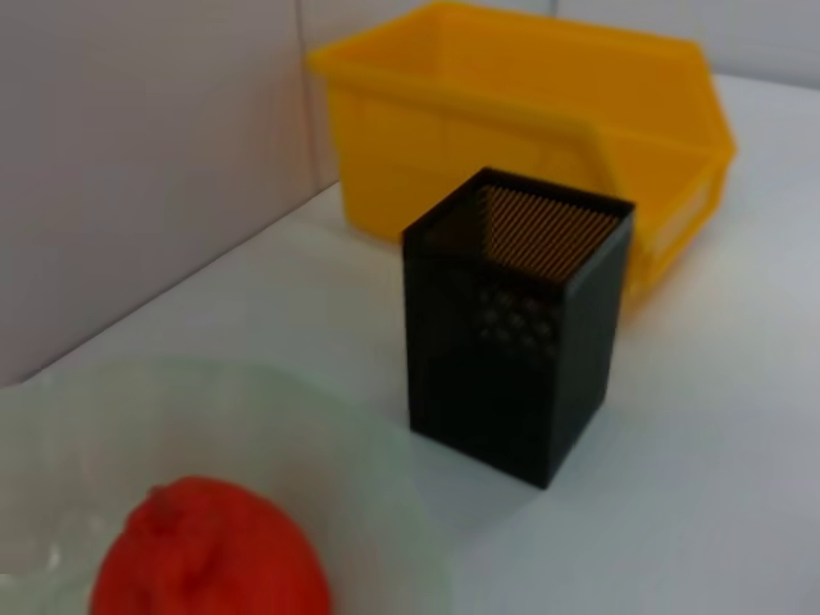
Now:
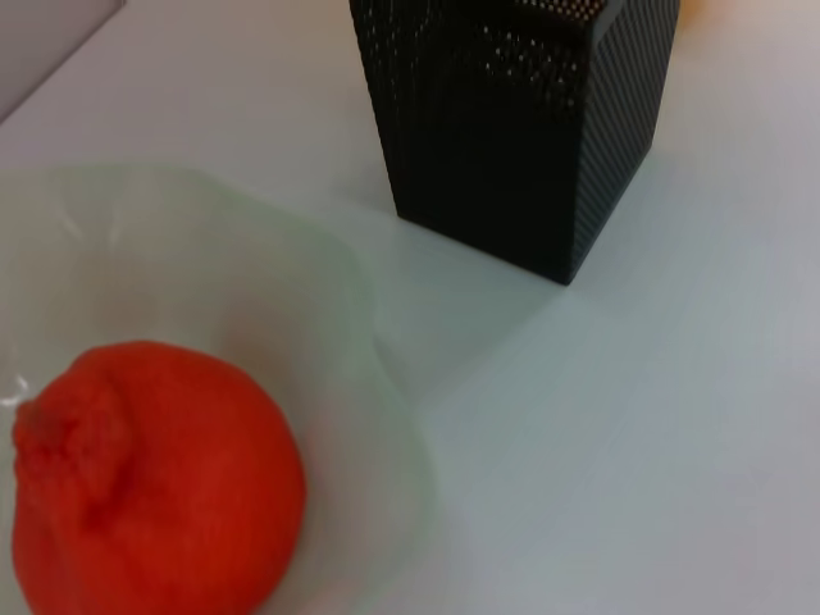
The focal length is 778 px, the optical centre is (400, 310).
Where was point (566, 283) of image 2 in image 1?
[545, 487]
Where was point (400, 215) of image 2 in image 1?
[412, 428]
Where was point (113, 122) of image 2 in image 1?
[191, 344]
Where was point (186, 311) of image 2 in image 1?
[244, 475]
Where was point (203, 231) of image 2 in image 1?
[273, 410]
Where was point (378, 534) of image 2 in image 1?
out of view
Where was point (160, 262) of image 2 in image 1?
[234, 432]
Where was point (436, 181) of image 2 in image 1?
[448, 397]
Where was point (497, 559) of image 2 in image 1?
out of view
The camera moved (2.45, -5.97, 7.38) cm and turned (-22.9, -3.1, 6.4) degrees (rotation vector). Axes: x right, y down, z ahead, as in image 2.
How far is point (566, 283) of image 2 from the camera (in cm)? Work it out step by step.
Match in image 1: (545, 487)
Lens distortion: small
Corrected for the turn = (545, 487) rotated by (22.9, 3.1, -6.4) degrees = (590, 153)
Disparity in y = 153 − 283 = -130 px
Pixels from centre = 153 − 310 = -157 px
Depth = (focal length × move down − pixels from centre × move ahead) / disparity = (778 × (-5.97) − (-157) × 7.38) / (-130) = (-4644.66 − (-1158.66)) / (-130) = -3486 / (-130) = 26.8 cm
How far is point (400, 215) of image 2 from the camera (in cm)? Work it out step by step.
Match in image 1: (412, 428)
Lens distortion: small
Corrected for the turn = (412, 428) rotated by (22.9, 3.1, -6.4) degrees = (451, 108)
Disparity in y = 108 − 215 = -107 px
Pixels from centre = 108 − 310 = -202 px
Depth = (focal length × move down − pixels from centre × move ahead) / disparity = (778 × (-5.97) − (-202) × 7.38) / (-107) = (-4644.66 − (-1490.76)) / (-107) = -3153.9 / (-107) = 29.5 cm
